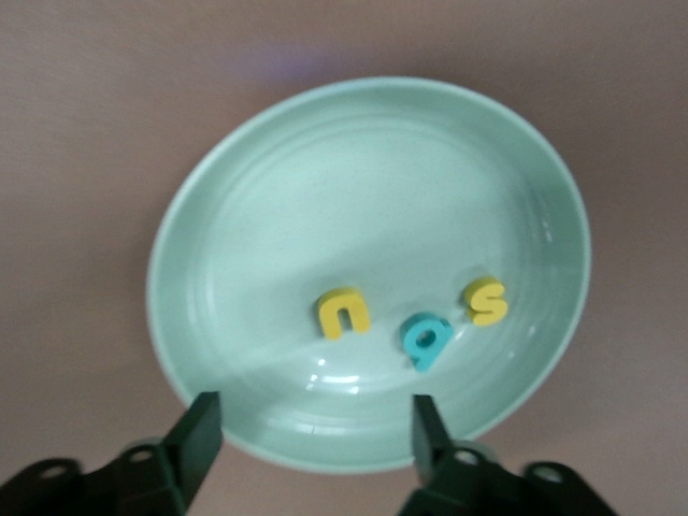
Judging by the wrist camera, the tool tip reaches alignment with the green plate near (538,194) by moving up.
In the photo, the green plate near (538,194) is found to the right of the gripper.
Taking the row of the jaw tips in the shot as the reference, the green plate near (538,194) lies above it.
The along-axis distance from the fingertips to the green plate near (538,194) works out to 0.032 meters.
